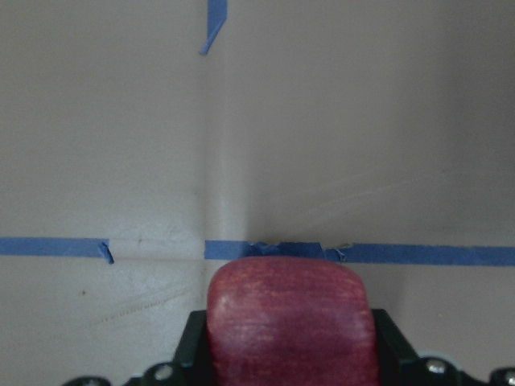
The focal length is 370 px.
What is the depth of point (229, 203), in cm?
19.3
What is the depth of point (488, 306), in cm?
18.8
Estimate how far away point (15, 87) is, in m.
0.20
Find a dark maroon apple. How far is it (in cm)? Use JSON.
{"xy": [290, 322], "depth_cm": 13.1}
